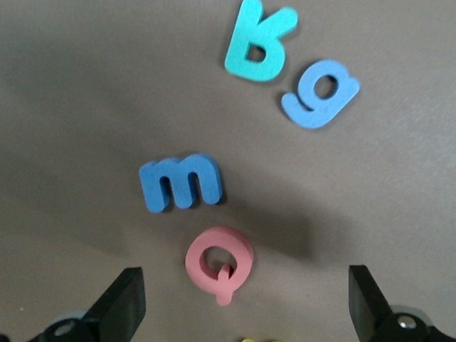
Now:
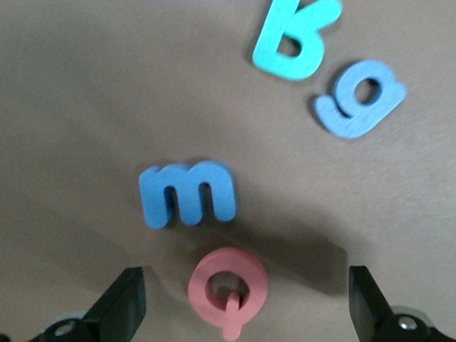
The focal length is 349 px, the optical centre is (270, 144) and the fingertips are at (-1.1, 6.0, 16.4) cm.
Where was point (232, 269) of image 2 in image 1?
[222, 245]
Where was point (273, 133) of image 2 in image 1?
[249, 127]
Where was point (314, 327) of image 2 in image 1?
[297, 293]
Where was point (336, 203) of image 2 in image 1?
[309, 185]
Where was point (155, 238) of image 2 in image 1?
[155, 220]
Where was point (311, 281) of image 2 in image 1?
[292, 251]
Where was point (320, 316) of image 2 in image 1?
[302, 283]
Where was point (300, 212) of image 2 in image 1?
[278, 194]
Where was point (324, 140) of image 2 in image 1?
[292, 131]
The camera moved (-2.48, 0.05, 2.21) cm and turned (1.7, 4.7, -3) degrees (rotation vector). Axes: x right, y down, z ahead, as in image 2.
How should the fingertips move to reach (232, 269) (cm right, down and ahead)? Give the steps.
In image 1: (222, 245)
Lens distortion: small
Without the rotation = (222, 245) rotated by (-1.7, -4.7, 3) degrees = (186, 255)
Parallax in x = 186 - 232 = -46 px
Pixels from centre = 186 - 270 = -84 px
Depth = (focal length × move right - pixels from centre × move ahead) / parallax = (349 × (-2.48) - (-84) × 2.21) / (-46) = (-865.52 - (-185.64)) / (-46) = -679.88 / (-46) = 14.8 cm
Right of the camera = (x - centre x) × depth / focal length = (232 - 270) × 14.8 / 349 = -1.6 cm
Down from the camera = (y - centre y) × depth / focal length = (269 - 144) × 14.8 / 349 = 5.3 cm
Offset = (right, down, depth) - fingertips = (-1.6, 5.3, 14.8) - (-1.1, 6.0, 16.4) = (-0.5, -0.7, -1.6) cm
Between the fingers? yes
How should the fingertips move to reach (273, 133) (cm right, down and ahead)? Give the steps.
In image 1: (249, 127)
Lens distortion: small
Without the rotation = (249, 127) rotated by (-1.7, -4.7, 3) degrees = (221, 135)
Parallax in x = 221 - 273 = -52 px
Pixels from centre = 221 - 270 = -49 px
Depth = (focal length × move right - pixels from centre × move ahead) / parallax = (349 × (-2.48) - (-49) × 2.21) / (-52) = (-865.52 - (-108.29)) / (-52) = -757.23 / (-52) = 14.6 cm
Right of the camera = (x - centre x) × depth / focal length = (273 - 270) × 14.6 / 349 = 0.1 cm
Down from the camera = (y - centre y) × depth / focal length = (133 - 144) × 14.6 / 349 = -0.5 cm
Offset = (right, down, depth) - fingertips = (0.1, -0.5, 14.6) - (-1.1, 6.0, 16.4) = (1.2, -6.5, -1.8) cm
Between the fingers? no
